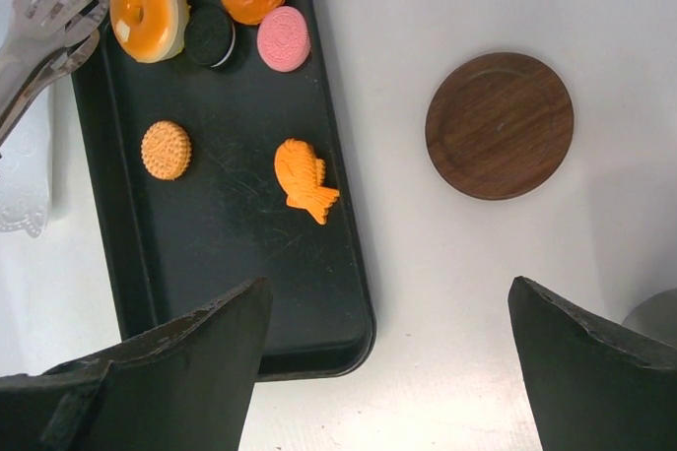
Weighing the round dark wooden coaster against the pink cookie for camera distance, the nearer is the round dark wooden coaster.
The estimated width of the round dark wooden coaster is 87 millimetres.
